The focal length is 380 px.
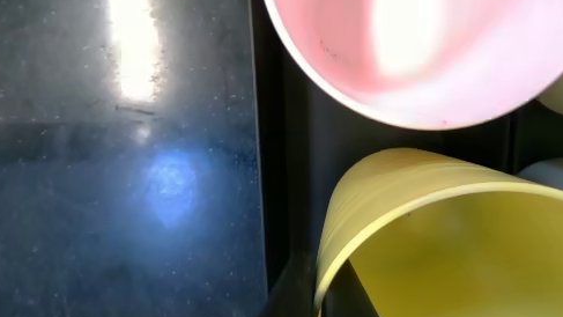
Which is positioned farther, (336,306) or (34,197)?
(34,197)

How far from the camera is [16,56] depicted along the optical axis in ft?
0.545

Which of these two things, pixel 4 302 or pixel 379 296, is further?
pixel 4 302

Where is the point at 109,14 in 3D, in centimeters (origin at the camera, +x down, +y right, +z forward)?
(-6.2, -7.4, 16.4)

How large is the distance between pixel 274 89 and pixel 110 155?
0.264ft

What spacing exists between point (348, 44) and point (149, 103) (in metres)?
0.091

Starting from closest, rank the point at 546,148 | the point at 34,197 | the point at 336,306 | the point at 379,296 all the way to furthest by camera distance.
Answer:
the point at 336,306 → the point at 379,296 → the point at 546,148 → the point at 34,197

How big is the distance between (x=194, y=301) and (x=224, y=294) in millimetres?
15

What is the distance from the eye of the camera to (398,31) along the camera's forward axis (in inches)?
5.97

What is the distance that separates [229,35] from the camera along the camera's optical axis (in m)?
0.165

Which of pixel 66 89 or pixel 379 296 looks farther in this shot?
pixel 66 89

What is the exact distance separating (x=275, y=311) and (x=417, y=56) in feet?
0.396

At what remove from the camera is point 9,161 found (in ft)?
0.569

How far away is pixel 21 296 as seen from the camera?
0.604 ft

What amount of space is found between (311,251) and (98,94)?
0.391 ft

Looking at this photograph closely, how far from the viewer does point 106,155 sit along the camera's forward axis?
173mm

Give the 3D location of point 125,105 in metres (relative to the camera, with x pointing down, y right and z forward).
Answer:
(-0.023, -0.069, 0.170)

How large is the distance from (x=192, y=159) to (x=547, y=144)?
6.16 inches

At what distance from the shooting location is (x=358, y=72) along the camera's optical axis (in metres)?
0.152

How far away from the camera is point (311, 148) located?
16.8cm

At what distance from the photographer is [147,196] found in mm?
177

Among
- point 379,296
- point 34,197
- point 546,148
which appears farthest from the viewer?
point 34,197

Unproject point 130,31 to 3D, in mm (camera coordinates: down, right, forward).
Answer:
(-55, -65, 165)
